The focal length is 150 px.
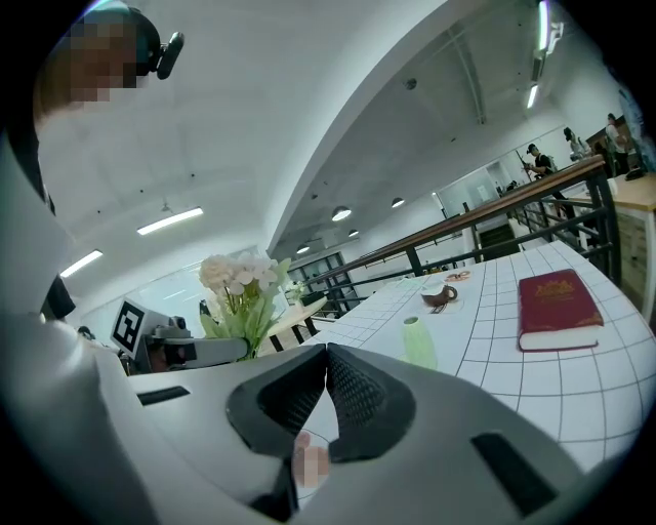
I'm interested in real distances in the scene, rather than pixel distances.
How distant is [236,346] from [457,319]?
50.4cm

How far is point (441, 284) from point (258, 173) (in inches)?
129.68

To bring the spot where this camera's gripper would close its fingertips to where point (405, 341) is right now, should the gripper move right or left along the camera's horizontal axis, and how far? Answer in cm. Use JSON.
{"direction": "right", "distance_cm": 15.0}

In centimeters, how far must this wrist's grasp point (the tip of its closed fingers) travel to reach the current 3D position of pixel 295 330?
195.9

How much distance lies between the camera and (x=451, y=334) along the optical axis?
0.305m

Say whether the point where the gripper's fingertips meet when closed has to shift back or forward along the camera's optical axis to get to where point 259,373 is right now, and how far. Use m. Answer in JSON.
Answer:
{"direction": "back", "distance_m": 0.046}

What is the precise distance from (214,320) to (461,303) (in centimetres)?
61.9

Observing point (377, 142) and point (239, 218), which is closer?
point (377, 142)

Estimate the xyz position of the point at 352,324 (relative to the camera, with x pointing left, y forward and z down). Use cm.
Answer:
(-10.7, 66.3, 26.8)

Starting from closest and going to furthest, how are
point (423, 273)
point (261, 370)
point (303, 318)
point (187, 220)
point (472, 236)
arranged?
point (261, 370) < point (423, 273) < point (303, 318) < point (187, 220) < point (472, 236)

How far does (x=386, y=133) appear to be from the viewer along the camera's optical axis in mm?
2572

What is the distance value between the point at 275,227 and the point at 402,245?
7.953 feet

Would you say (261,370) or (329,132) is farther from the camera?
(329,132)

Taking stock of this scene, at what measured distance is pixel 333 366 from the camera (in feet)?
0.303

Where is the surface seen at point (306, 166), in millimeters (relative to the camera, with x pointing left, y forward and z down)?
(230, 1529, -1071)

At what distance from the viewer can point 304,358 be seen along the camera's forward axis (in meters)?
0.088

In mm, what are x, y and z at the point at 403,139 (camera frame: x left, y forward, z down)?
(-1733, 2805, -2869)

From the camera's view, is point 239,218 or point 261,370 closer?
point 261,370

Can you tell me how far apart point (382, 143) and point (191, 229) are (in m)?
4.656

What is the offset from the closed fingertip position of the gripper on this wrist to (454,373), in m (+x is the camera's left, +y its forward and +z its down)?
(-0.241, 0.097, 0.149)

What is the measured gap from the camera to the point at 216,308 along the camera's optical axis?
0.168m

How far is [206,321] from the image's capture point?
16.2cm

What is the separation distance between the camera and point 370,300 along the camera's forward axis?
2.812ft

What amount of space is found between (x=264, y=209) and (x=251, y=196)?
624mm

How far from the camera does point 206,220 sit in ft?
9.527

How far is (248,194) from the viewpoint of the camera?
3097 mm

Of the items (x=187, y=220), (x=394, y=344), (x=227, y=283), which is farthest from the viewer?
(x=187, y=220)
